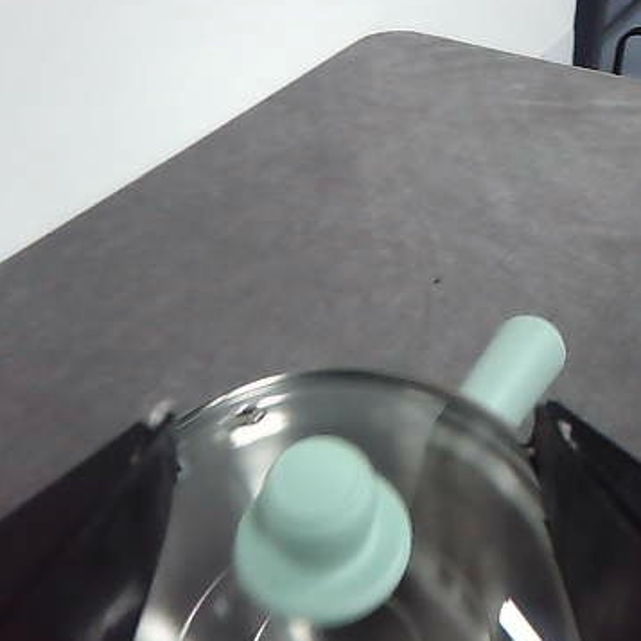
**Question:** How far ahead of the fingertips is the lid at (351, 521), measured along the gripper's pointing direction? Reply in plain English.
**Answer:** Projected onto the approach axis, the distance from the fingertips to the lid at (351, 521) comes to 75 millimeters.

